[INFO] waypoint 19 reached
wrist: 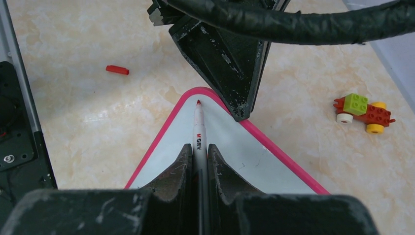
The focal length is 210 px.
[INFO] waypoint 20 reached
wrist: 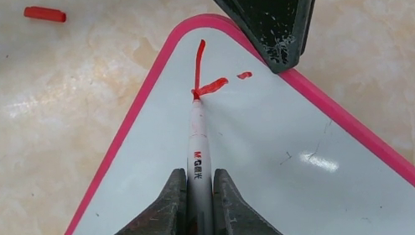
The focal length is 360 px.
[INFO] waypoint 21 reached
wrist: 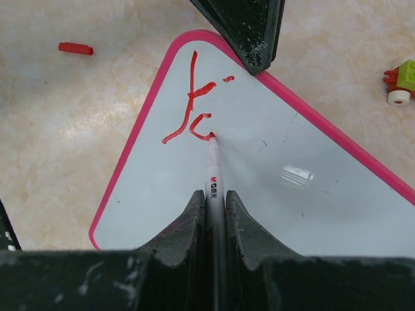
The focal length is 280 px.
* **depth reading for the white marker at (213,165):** 0.158m
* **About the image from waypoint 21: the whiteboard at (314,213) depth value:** 0.182m
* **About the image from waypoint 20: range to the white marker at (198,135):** 0.159m
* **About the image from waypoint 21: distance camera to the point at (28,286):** 0.033m
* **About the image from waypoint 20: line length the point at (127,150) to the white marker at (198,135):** 0.082m
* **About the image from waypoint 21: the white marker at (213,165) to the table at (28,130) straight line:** 0.328m
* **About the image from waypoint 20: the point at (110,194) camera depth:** 0.251m
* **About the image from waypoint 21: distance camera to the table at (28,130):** 0.381m
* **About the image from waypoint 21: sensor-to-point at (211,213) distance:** 0.112m
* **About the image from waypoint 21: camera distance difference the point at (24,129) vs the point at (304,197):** 0.202m
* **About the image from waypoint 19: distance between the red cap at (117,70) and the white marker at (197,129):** 0.325m
